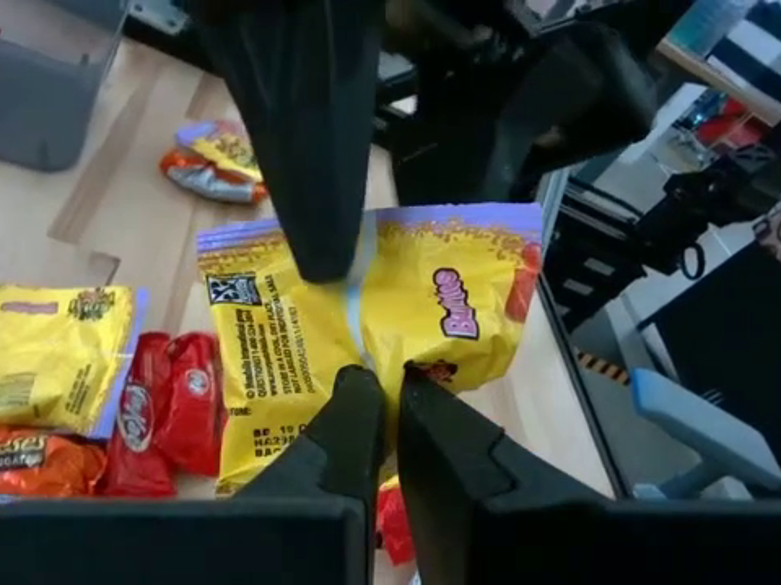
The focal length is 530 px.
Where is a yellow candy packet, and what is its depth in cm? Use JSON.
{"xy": [428, 314], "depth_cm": 10.5}
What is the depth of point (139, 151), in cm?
38.8
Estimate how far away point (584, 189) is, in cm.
72.9
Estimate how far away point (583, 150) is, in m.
0.182
